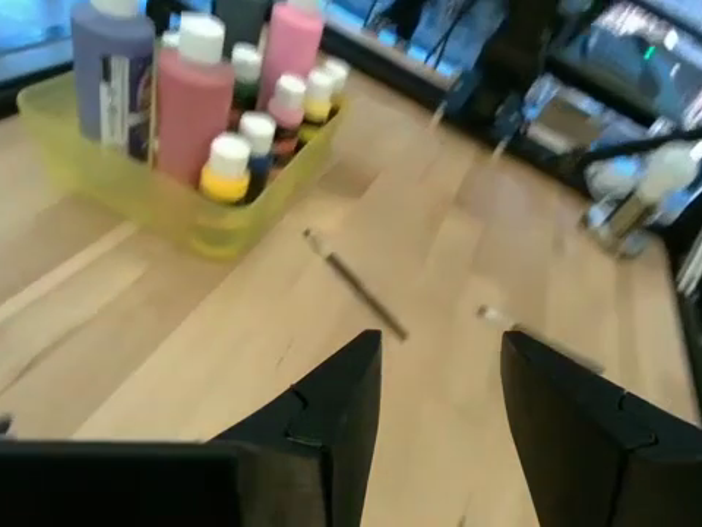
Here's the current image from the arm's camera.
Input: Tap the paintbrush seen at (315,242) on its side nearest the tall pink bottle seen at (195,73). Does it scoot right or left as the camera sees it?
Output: right
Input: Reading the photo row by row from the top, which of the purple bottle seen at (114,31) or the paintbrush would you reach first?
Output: the purple bottle
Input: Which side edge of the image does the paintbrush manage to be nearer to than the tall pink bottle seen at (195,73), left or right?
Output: right
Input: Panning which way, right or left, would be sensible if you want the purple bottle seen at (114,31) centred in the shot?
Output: left
